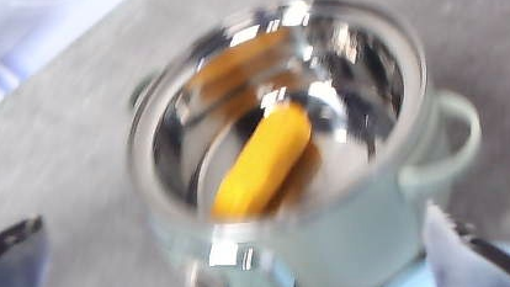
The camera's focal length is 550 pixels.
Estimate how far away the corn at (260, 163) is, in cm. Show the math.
Real span ≈ 4.4 cm
Endpoints: (241, 151), (286, 180)
Span in the image = √((286 - 241)² + (180 - 151)²) = 54 px
Depth = focal length × real span / span in the image = 550 × 4.4 / 54 = 44.8 cm
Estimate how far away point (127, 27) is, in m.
0.839
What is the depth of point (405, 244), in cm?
38.7
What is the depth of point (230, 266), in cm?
36.8
